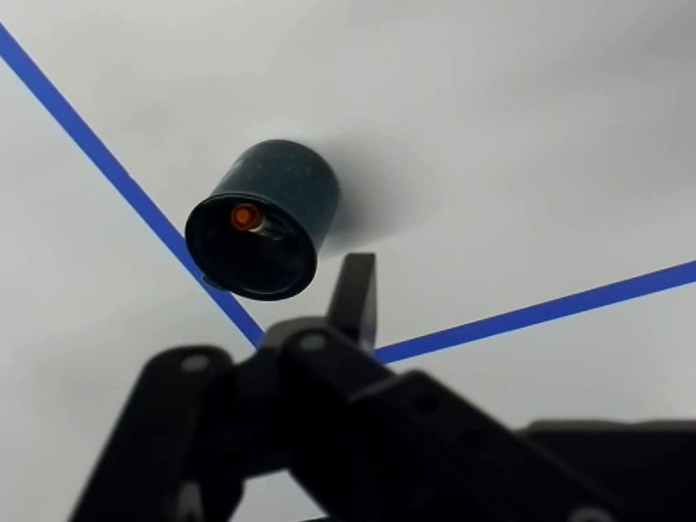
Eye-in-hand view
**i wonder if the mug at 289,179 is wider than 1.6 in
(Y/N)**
Y

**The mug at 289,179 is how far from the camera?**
507 mm, roughly.

